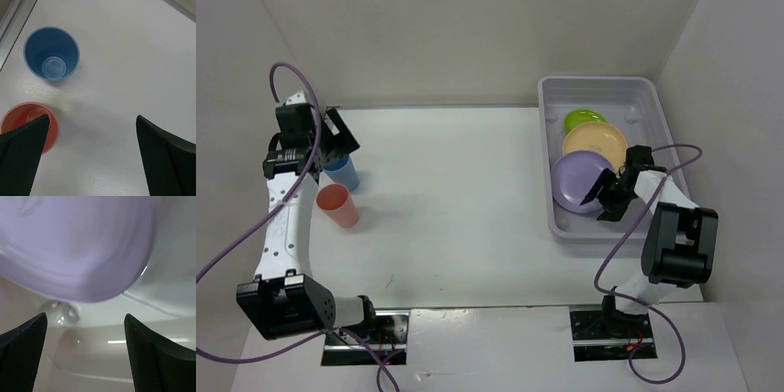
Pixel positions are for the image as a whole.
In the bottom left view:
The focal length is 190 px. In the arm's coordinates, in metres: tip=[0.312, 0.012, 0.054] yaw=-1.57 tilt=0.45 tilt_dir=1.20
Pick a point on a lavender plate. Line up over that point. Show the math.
Lavender plate: pixel (60, 237)
Where the gripper would land: (101, 291)
Offset right in the image ≈ -0.036 m
Offset up in the image ≈ 0.048 m
Image right, in the arm's axes = (cos(yaw), sin(yaw)) = (cos(-1.57), sin(-1.57)) = (0.001, -1.000)
Image up, in the arm's axes = (-sin(yaw), cos(yaw)) = (1.000, 0.001)
Move = offset right · image right + offset up · image up = -0.036 · (0.001, -1.000) + 0.048 · (1.000, 0.001) = (0.048, 0.036) m
Target = tip + move = (0.312, 0.012) + (0.048, 0.036) = (0.360, 0.048) m
Distance to move = √(0.048² + 0.036²) = 0.060 m
Lined up before moving (within 0.02 m)? 0.060 ≥ 0.02, so no
